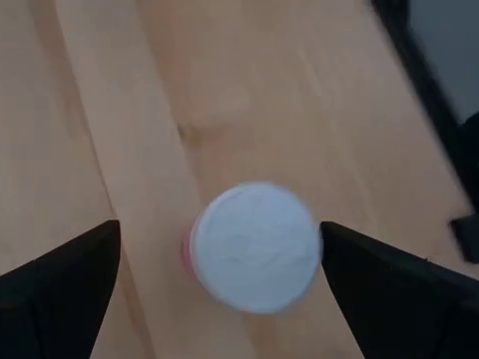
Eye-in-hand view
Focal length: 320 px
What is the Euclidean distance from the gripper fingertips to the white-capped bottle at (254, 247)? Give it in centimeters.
The white-capped bottle at (254, 247) lies roughly 1.2 cm from the fingertips.
